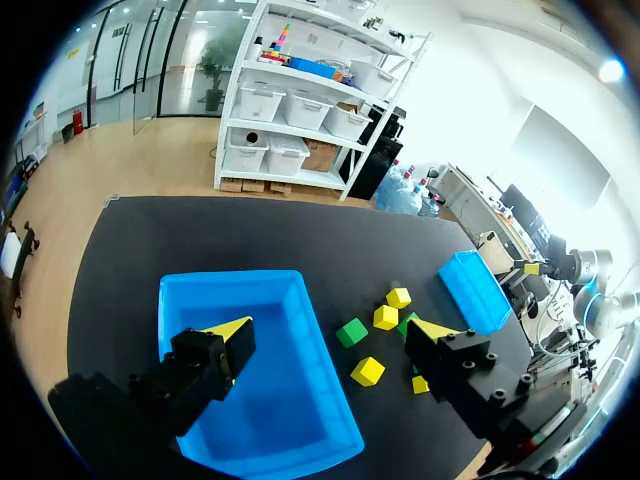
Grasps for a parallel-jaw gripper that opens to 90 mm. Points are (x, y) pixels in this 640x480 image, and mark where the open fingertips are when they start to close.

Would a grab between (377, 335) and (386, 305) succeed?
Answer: Yes

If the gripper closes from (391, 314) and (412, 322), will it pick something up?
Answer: No

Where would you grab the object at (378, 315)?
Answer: [[382, 302], [384, 340]]

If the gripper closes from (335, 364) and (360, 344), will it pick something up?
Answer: No

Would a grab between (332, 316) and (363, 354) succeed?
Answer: Yes

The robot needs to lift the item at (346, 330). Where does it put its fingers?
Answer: [[334, 316], [363, 353]]

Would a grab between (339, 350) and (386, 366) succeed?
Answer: No

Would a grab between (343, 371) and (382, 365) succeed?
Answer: Yes

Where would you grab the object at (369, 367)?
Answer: [[350, 362], [377, 383]]

